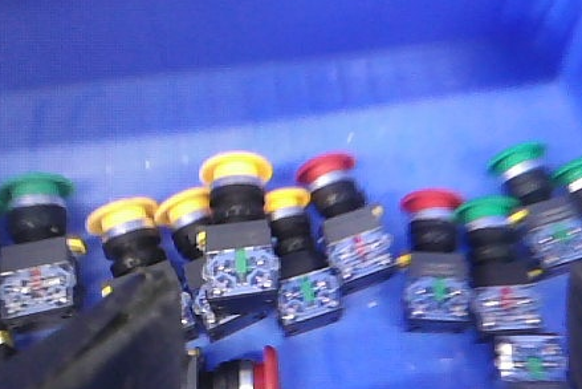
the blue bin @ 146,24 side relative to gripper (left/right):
left
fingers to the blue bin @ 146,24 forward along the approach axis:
289 mm
